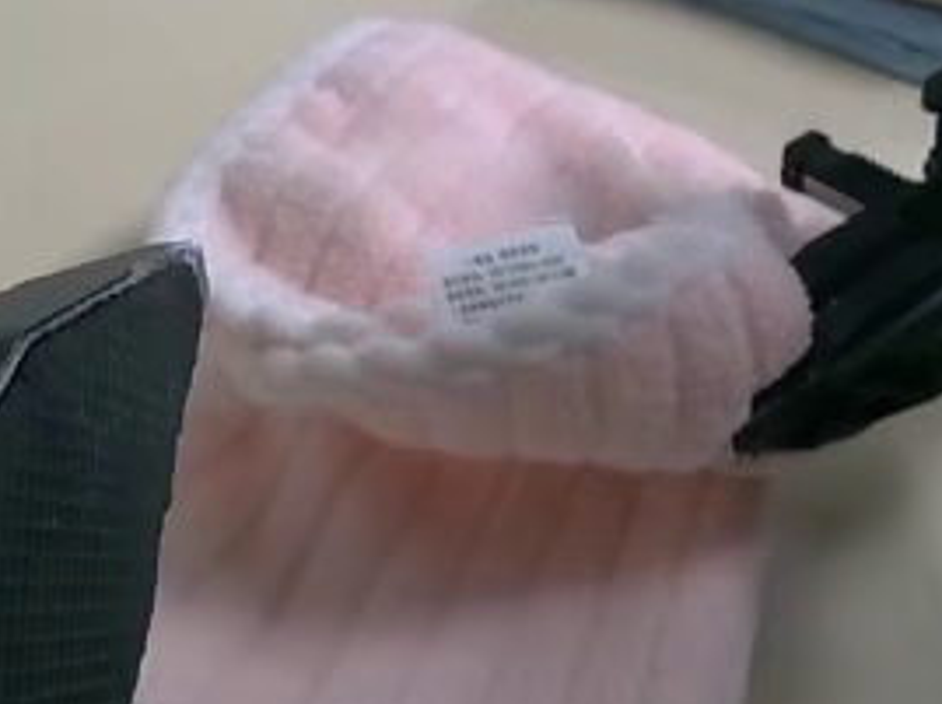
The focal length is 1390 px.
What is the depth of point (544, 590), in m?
0.242
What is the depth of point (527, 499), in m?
0.257
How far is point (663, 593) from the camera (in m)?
0.248
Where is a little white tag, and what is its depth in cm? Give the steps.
Pixel: (492, 278)
Endpoints: (439, 292), (581, 255)
Apparent span = √((581 − 439)² + (292 − 255)²) = 147 px
Real span ≈ 2.6 cm
Depth = focal length × real span ÷ apparent span = 1390 × 2.6 ÷ 147 = 24.6 cm
